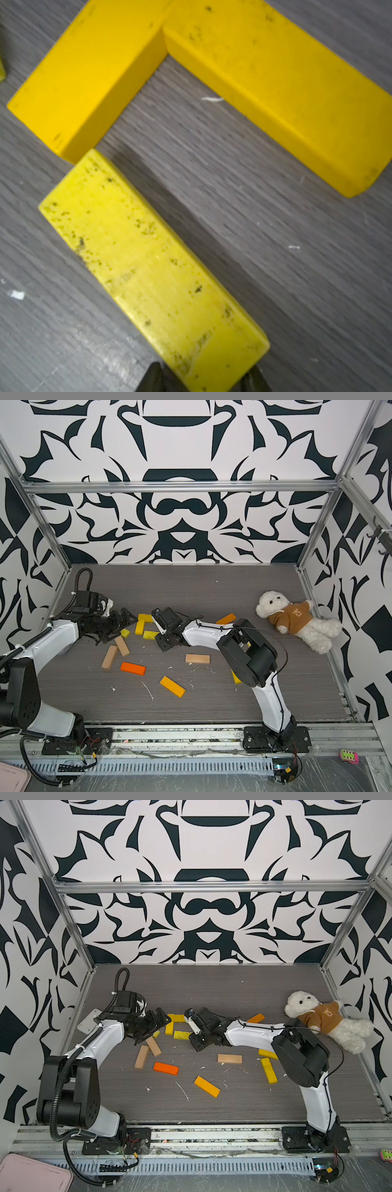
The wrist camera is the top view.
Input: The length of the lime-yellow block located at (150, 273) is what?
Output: around 8.6 cm
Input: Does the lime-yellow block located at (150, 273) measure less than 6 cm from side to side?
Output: yes
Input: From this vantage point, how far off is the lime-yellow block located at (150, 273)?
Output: around 8.7 cm
